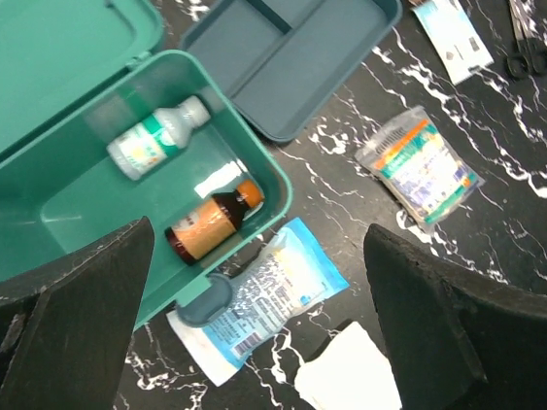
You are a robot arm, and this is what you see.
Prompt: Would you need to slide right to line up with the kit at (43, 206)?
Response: no

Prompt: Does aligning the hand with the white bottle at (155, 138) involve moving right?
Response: no

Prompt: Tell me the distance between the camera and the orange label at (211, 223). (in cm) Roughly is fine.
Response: 36 centimetres

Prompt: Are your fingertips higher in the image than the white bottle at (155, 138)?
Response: no

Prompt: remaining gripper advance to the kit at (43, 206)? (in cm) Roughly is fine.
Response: 15 centimetres

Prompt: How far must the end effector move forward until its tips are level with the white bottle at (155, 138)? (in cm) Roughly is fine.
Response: 18 centimetres

